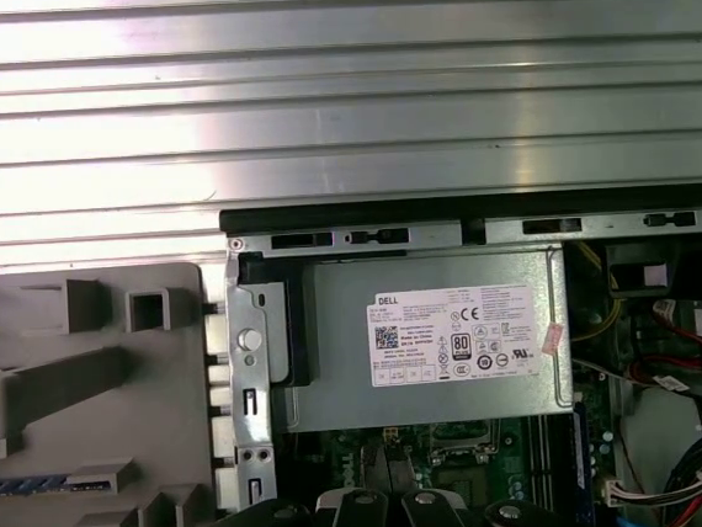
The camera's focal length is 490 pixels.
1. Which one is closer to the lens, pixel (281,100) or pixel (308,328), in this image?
pixel (308,328)
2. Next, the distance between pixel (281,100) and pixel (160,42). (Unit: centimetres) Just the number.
10.7
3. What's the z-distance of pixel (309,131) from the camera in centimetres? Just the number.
38.9
